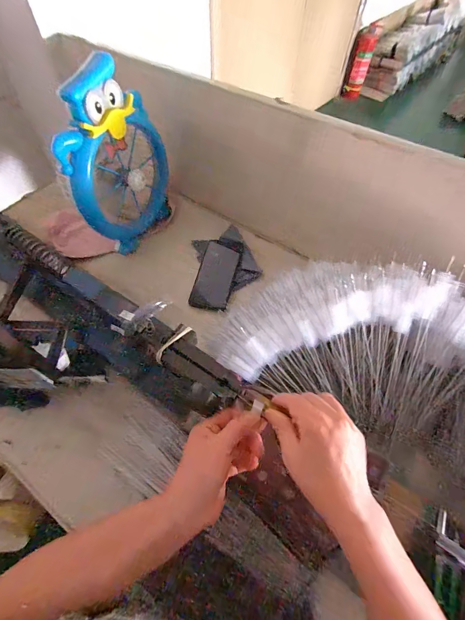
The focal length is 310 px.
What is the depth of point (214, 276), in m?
0.62
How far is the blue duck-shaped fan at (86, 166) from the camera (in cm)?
58.6
